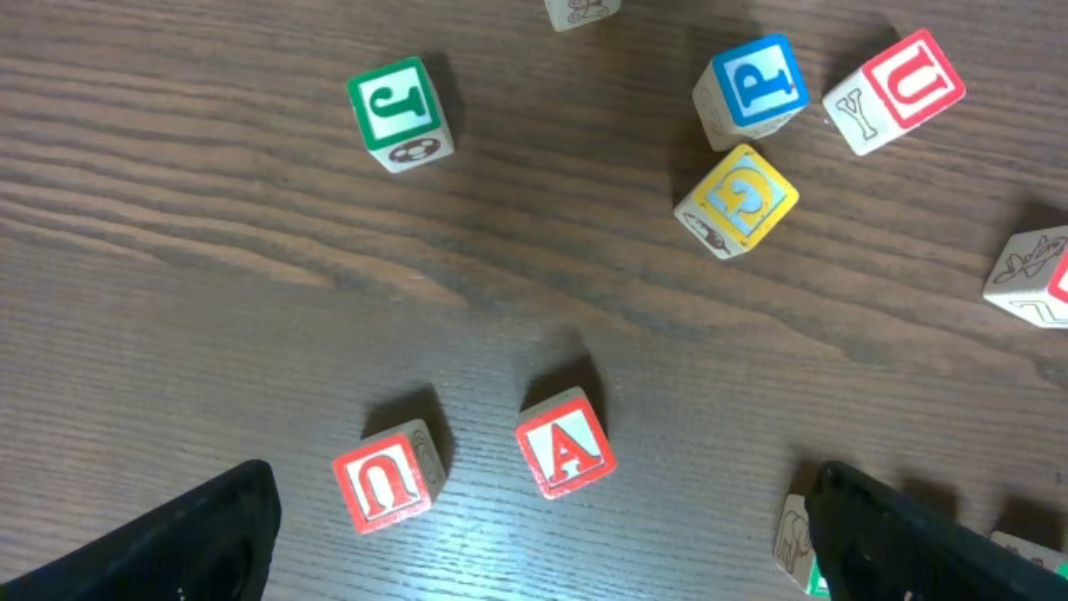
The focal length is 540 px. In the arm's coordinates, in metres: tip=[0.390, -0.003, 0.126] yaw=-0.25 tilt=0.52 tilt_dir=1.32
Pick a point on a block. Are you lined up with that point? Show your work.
Block: pixel (906, 84)
Where the gripper would land: (535, 409)
Gap right in the image ≈ 0.138 m
Gap up in the image ≈ 0.122 m
Image right, in the arm's axes = (cos(yaw), sin(yaw)) = (cos(-0.25), sin(-0.25)) = (0.969, -0.247)
Image up, in the arm's axes = (-sin(yaw), cos(yaw)) = (0.247, 0.969)
Move = gap right · image right + gap up · image up = 0.138 · (0.969, -0.247) + 0.122 · (0.247, 0.969) = (0.164, 0.084) m
Target = tip + move = (0.390, -0.003) + (0.164, 0.084) = (0.554, 0.081) m
Distance to move = √(0.164² + 0.084²) = 0.184 m
Lined up (within 0.02 m)? 0.184 ≥ 0.02, so no
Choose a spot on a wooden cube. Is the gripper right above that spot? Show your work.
Wooden cube: pixel (391, 473)
Where the gripper would land: (535, 409)
Gap right in the image ≈ -0.053 m
Gap up in the image ≈ -0.024 m
Image right, in the arm's axes = (cos(yaw), sin(yaw)) = (cos(-0.25), sin(-0.25)) = (0.969, -0.247)
Image up, in the arm's axes = (-sin(yaw), cos(yaw)) = (0.247, 0.969)
Move = gap right · image right + gap up · image up = -0.053 · (0.969, -0.247) + (-0.024) · (0.247, 0.969) = (-0.057, -0.010) m
Target = tip + move = (0.390, -0.003) + (-0.057, -0.010) = (0.333, -0.013) m
Distance to move = √((-0.057)² + (-0.010)²) = 0.058 m
Lined up (within 0.02 m)? 0.058 ≥ 0.02, so no
